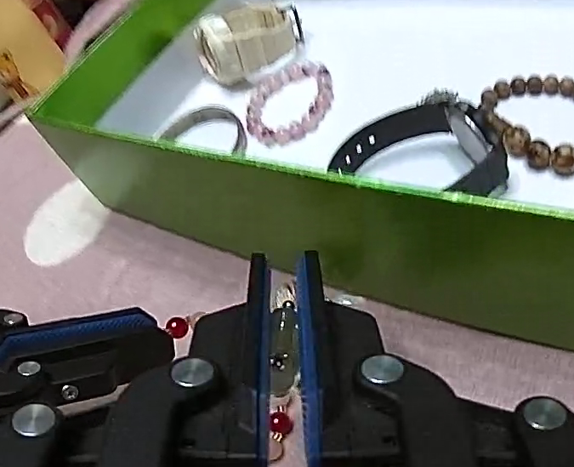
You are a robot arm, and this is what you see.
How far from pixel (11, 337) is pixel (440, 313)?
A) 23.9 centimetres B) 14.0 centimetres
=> B) 14.0 centimetres
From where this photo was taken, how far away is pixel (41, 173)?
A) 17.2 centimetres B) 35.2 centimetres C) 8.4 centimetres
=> B) 35.2 centimetres
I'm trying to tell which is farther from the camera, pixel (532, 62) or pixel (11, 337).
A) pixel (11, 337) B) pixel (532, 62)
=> B) pixel (532, 62)
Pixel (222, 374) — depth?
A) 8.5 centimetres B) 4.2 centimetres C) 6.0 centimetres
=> A) 8.5 centimetres
